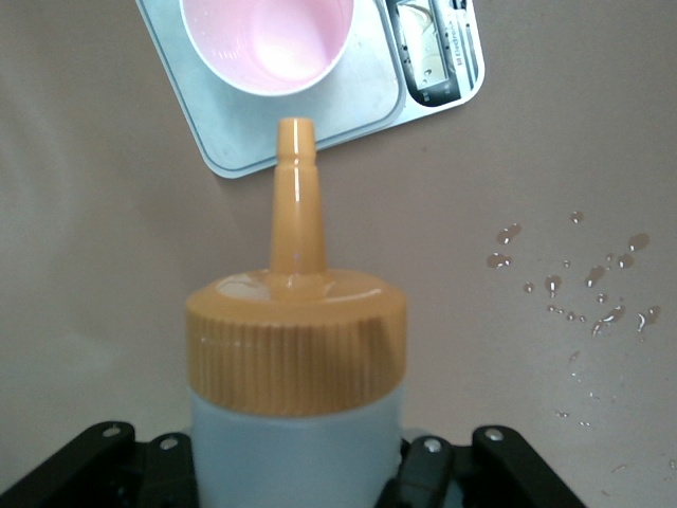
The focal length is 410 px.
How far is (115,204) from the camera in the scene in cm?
33.7

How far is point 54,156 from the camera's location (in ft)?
1.068

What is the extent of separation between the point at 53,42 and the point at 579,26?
0.372 meters

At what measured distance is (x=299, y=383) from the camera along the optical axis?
78mm

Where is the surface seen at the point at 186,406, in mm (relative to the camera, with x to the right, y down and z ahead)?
(-155, 152, 408)

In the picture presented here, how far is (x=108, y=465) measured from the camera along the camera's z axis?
97 mm

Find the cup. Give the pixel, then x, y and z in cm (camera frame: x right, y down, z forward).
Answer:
(266, 42), at (-4.6, -12.9, 24.6)

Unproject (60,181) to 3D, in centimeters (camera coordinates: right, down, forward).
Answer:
(-23.0, -6.1, 33.3)

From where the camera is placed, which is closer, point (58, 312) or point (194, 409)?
point (194, 409)

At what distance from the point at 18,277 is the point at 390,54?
1.221 feet

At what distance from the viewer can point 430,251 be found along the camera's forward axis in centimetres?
33.5

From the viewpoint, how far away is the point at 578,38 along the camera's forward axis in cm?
27.6

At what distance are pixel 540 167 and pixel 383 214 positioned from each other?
123 millimetres

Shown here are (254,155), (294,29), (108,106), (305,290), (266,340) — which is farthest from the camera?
(108,106)

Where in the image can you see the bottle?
(296, 350)

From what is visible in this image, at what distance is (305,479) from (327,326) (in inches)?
1.25

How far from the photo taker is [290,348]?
77mm

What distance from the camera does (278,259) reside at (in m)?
0.271

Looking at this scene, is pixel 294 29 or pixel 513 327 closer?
pixel 294 29
